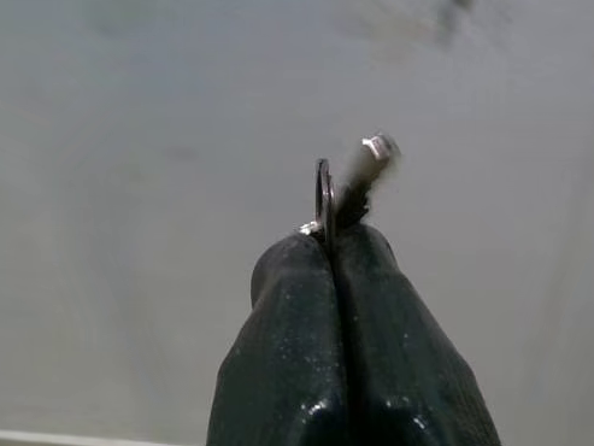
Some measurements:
**Question:** Compute the depth of the spot at pixel (284, 340) in camera coordinates. Answer in inches. Leave out the unit.
**Answer:** 2.4

**Question:** Compute the depth of the spot at pixel (21, 346) in camera coordinates. Answer in inches. Leave out the unit.
**Answer:** 30.9

**Question:** Compute the depth of the spot at pixel (276, 334) in camera coordinates. Answer in inches. Leave out the unit.
**Answer:** 2.5

**Question:** Compute the depth of the spot at pixel (490, 10) in camera coordinates. Answer in inches. Leave out the unit.
**Answer:** 18.8

**Question:** Compute the depth of the spot at pixel (303, 321) in camera coordinates. Answer in inches. Leave out the unit.
**Answer:** 2.6

**Question:** Compute the depth of the spot at pixel (410, 339) in camera coordinates. Answer in inches. Leave out the unit.
**Answer:** 2.5

